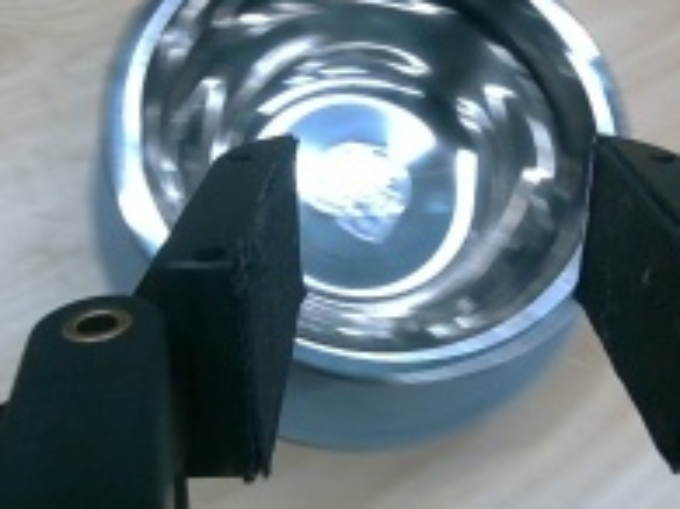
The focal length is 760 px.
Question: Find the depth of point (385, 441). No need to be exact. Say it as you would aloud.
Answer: Twenty-two centimetres

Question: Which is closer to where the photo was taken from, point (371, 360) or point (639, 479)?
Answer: Point (371, 360)

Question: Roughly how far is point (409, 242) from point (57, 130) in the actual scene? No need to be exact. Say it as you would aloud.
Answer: Eleven centimetres

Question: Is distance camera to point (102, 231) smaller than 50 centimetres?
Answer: Yes

